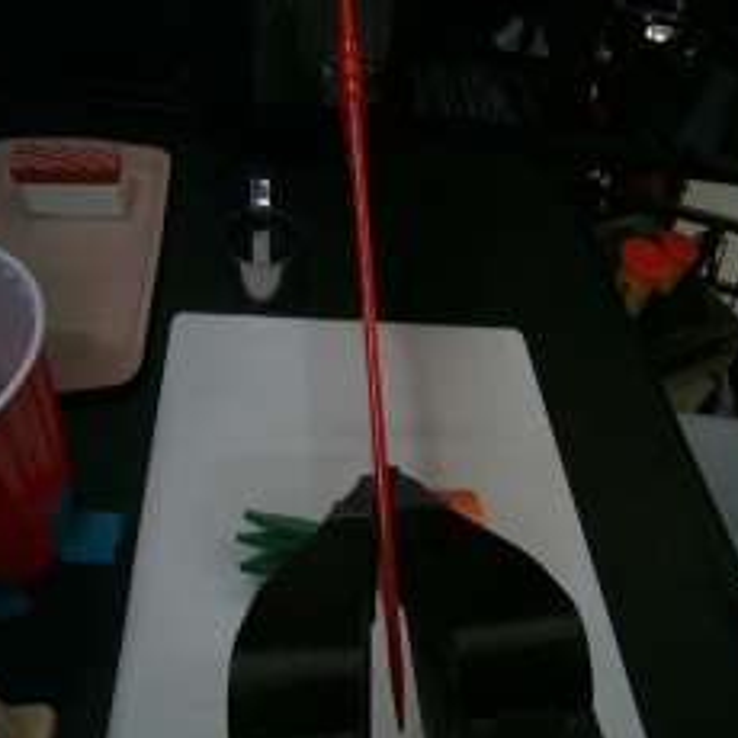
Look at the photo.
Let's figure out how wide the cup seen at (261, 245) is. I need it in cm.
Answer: 4.8
